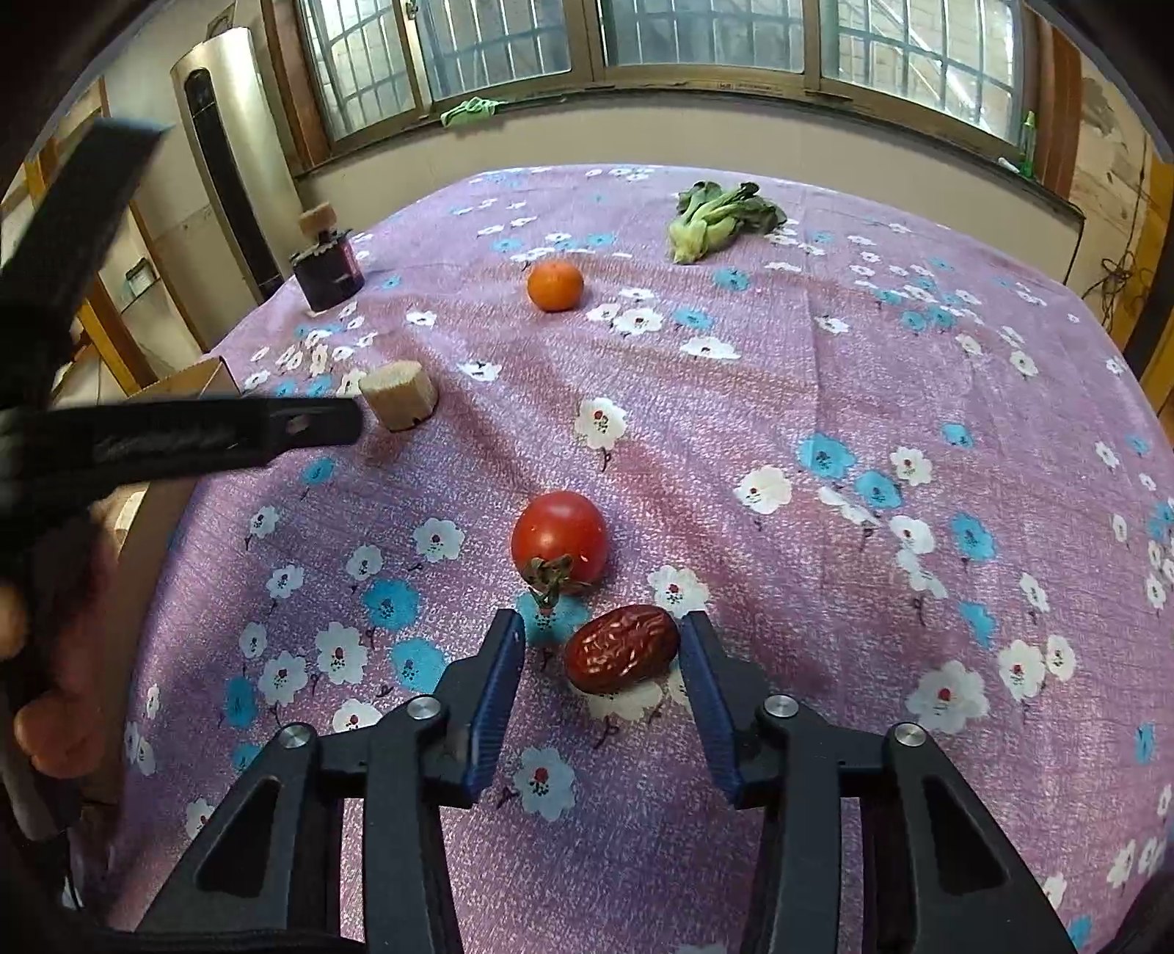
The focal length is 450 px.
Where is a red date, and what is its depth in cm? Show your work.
Position in the image: (625, 647)
Endpoints: (565, 670), (675, 626)
Size in pixels = sqrt((675 - 565)**2 + (670 - 626)**2) = 118 px
Real size ~ 3.2 cm
Depth = focal length * real size / size in pixels = 450 * 3.2 / 118 = 12.2 cm
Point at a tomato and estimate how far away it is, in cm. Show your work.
Position in the image: (560, 534)
Endpoints: (534, 498), (584, 587)
Size in pixels = sqrt((584 - 534)**2 + (587 - 498)**2) = 102 px
Real size ~ 3.0 cm
Depth = focal length * real size / size in pixels = 450 * 3.0 / 102 = 13.2 cm
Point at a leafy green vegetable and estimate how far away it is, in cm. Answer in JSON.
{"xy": [711, 216], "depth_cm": 27.5}
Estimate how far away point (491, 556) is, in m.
0.15
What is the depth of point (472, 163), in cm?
110.6
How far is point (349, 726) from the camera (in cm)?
11.8
